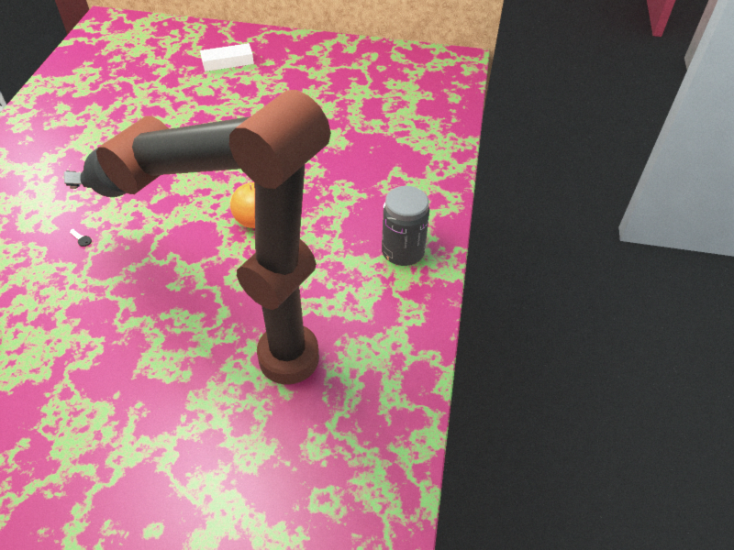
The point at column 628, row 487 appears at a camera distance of 170 cm.
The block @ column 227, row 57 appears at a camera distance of 139 cm.
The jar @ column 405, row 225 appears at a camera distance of 99 cm.
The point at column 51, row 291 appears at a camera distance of 102 cm.
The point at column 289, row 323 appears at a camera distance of 84 cm.
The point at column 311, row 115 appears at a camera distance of 61 cm.
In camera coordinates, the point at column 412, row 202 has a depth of 99 cm.
